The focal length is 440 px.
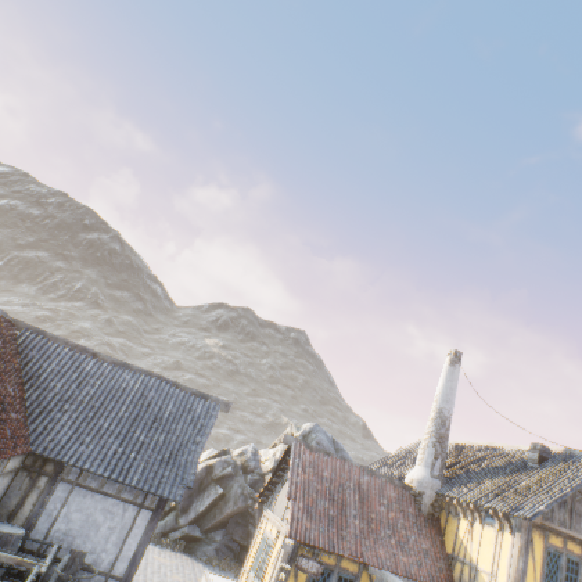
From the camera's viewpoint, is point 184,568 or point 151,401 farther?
point 184,568

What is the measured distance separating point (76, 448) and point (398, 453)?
18.2 m

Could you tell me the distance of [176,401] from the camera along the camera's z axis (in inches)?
645

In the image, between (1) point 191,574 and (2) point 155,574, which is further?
(1) point 191,574

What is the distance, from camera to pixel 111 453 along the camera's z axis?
14.0 m

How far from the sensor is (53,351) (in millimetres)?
15914

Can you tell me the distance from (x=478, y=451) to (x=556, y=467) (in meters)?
5.28

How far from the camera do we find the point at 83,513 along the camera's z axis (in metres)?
14.0

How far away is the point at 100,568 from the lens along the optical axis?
1376 cm

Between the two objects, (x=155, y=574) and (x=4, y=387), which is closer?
(x=4, y=387)

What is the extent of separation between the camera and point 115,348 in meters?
79.3

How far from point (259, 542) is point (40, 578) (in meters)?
7.65

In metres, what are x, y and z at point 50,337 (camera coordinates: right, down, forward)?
(-7.95, 1.48, 16.23)

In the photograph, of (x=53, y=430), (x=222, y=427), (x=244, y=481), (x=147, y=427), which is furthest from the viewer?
(x=222, y=427)

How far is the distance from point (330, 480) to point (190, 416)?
587 cm

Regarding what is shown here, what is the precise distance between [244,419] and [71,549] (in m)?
67.3

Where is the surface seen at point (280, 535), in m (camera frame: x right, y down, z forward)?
(-0.20, 8.36, 16.14)

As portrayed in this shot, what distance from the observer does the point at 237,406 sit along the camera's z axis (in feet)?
272

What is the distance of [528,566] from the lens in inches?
548

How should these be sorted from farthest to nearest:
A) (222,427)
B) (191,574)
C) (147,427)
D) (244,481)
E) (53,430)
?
(222,427)
(244,481)
(191,574)
(147,427)
(53,430)

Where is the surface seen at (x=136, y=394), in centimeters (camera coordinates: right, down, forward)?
(-502, 339, 1594)

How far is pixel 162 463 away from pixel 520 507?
11.4 metres

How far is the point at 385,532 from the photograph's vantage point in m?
16.8
